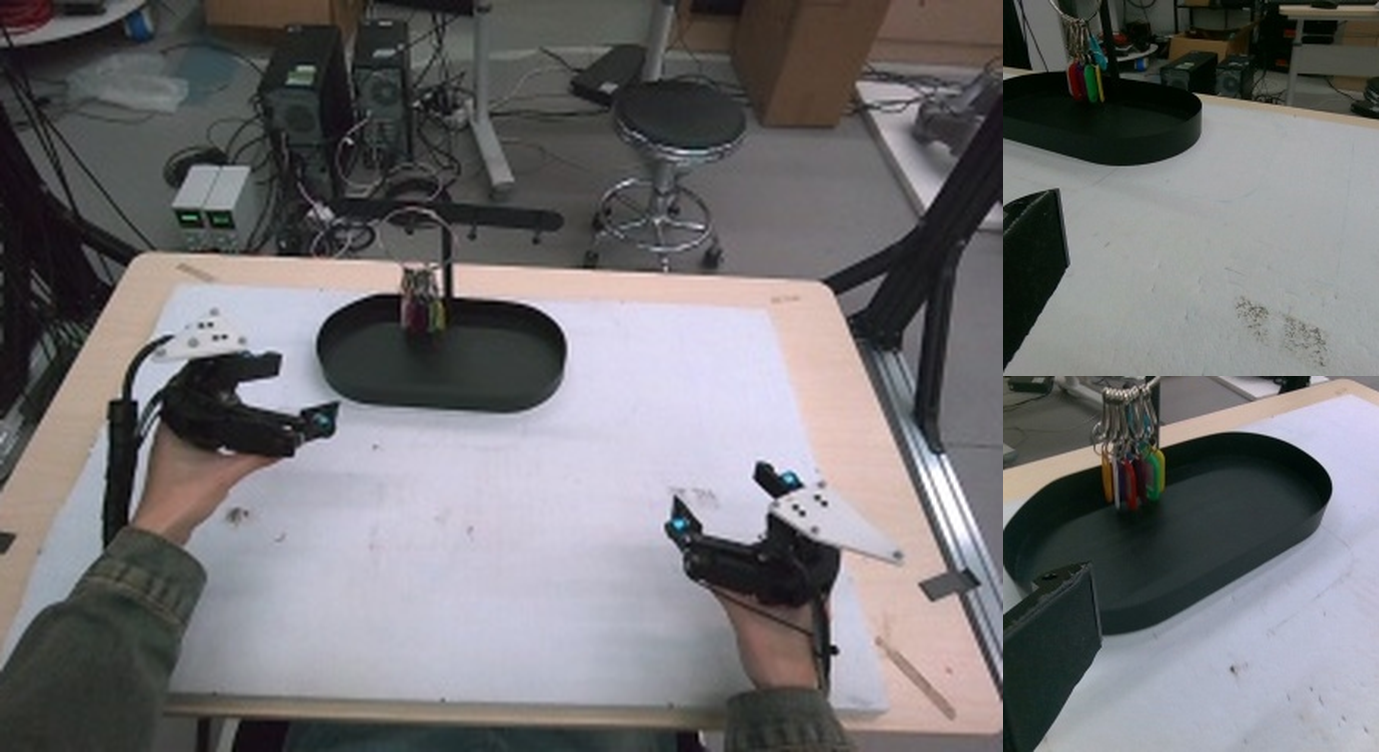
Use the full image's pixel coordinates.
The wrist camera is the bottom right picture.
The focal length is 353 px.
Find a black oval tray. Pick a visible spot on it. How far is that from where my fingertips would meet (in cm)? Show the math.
Where the fingertips would meet: at (1261, 581), depth ≈ 11.4 cm
Black oval tray: at (1294, 509), depth ≈ 35.2 cm
Forward = object depth − fingertip depth = 35.2 − 11.4 = 23.8 cm
Right of the fingertips ≈ 5.3 cm
Down from the fingertips ≈ -5.5 cm
Straight-line distance = √(forward² + right² + down²) = √(23.8² + 5.3² + (-5.5)²) = 25.0 cm
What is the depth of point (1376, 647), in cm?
25.3
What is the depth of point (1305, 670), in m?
0.235
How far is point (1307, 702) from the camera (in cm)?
22.1
